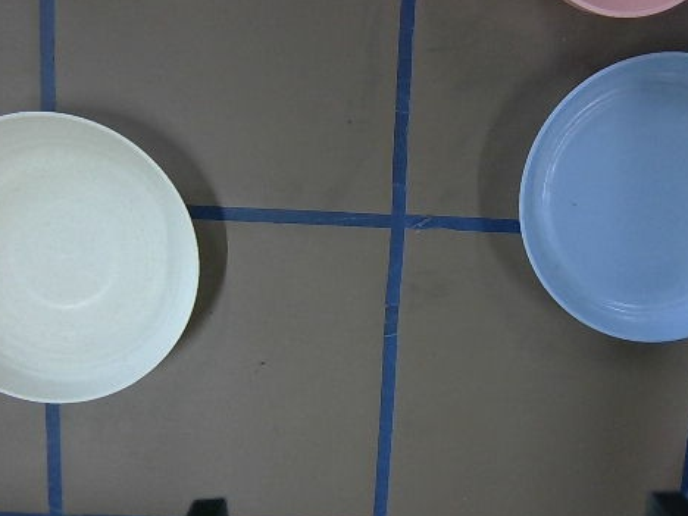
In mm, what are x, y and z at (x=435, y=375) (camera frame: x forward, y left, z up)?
(508, -69, -88)

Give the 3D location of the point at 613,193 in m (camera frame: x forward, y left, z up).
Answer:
(0.481, -0.193, 0.046)

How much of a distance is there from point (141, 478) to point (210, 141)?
258mm

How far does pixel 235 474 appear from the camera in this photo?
0.523 meters

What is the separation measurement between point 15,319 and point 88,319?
0.052 metres

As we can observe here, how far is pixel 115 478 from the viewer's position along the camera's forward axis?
525mm

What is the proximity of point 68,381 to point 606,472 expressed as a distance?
16.04 inches

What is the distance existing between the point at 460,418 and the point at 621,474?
5.28 inches

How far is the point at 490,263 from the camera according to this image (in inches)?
19.49

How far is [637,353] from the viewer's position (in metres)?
0.503

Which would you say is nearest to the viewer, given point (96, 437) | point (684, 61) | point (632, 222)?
point (684, 61)

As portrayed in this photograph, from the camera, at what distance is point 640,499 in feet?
1.704

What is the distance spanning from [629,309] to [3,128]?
0.451 meters

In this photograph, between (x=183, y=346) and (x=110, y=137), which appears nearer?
(x=110, y=137)

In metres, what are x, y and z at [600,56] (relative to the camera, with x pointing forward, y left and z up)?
(0.472, -0.180, 0.142)

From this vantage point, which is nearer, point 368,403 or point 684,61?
point 684,61

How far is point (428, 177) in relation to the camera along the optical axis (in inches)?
19.17

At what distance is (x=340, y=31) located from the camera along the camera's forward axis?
0.474 metres

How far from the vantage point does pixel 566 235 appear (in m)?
0.485

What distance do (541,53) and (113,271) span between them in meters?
0.339

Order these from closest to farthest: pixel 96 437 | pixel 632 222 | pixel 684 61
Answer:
pixel 684 61 < pixel 632 222 < pixel 96 437

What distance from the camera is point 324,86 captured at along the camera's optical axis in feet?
1.573
